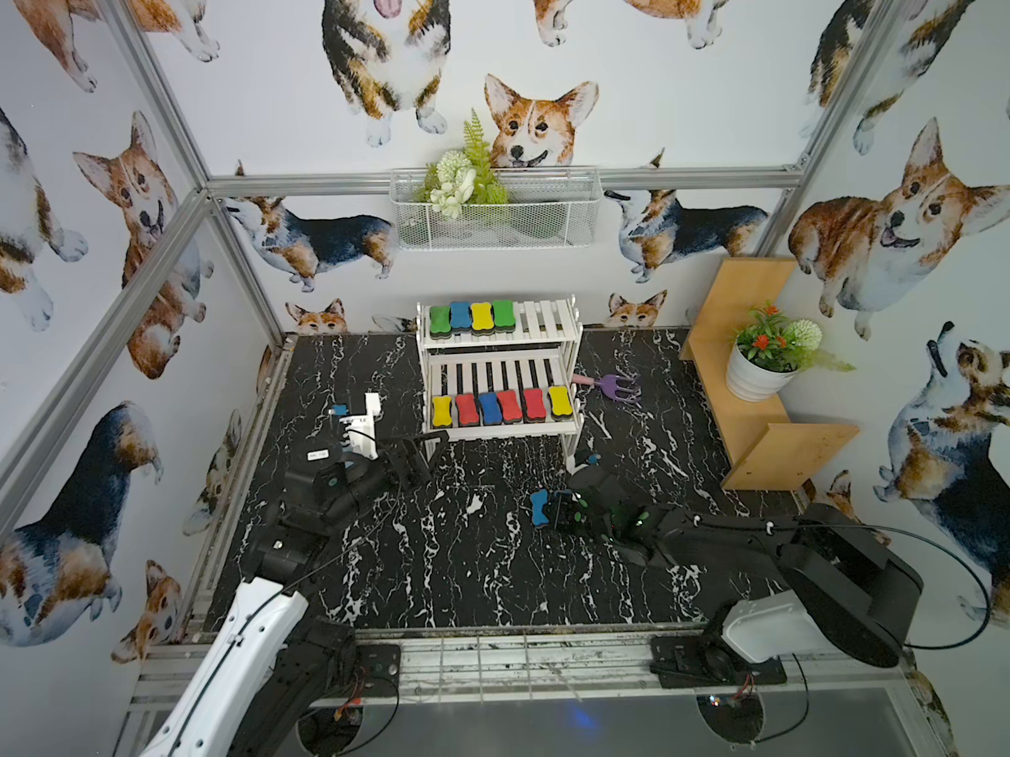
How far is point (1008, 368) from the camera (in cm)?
61.2
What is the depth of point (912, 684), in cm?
74.0
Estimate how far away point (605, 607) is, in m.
0.82
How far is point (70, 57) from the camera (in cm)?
64.9
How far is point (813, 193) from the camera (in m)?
0.95
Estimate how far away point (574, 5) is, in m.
0.75
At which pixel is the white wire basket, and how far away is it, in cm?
(540, 199), 95.5 cm
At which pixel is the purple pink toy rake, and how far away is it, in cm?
(612, 383), 113.1 cm
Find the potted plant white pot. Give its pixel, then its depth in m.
(769, 349), 0.901 m
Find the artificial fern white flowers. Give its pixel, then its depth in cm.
(457, 180), 80.6 cm
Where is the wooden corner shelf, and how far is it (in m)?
(764, 450), 0.831 m
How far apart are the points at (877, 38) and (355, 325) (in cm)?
117.4
